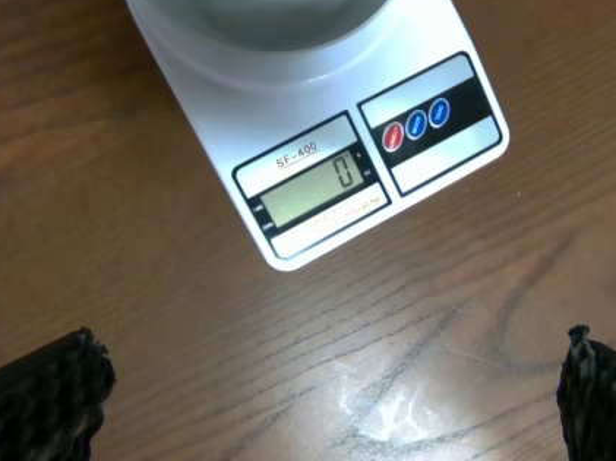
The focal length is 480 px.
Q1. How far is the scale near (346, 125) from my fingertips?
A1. 0.168 meters.

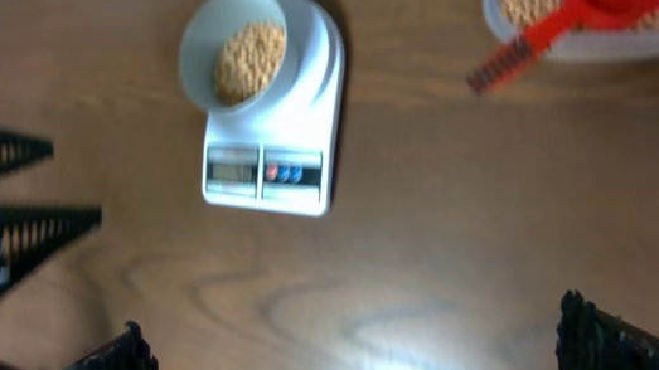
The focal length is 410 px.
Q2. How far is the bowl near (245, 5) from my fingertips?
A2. 0.375 meters.

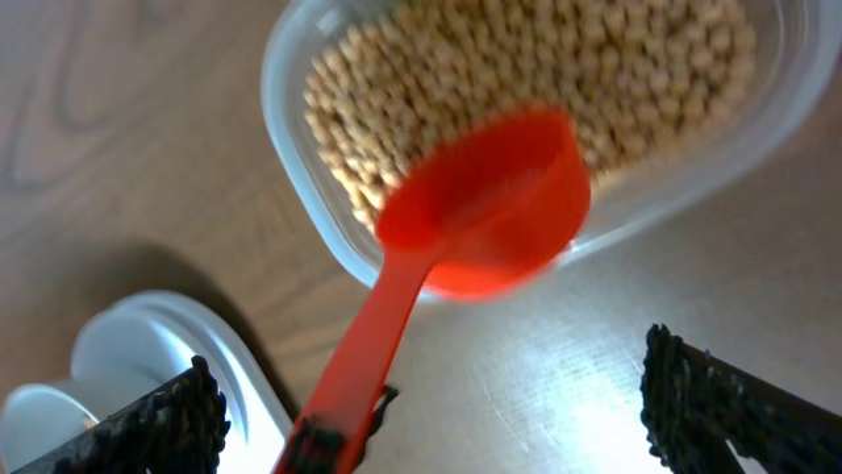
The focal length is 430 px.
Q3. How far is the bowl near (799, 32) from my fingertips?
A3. 0.130 meters.

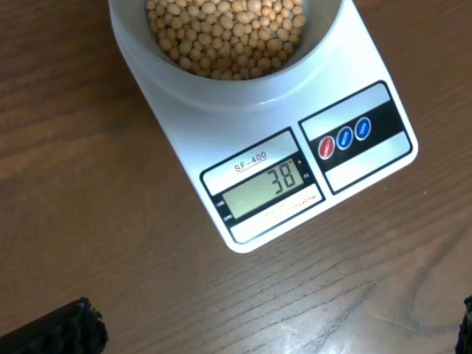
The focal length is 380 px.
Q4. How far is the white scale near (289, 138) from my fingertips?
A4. 0.168 meters.

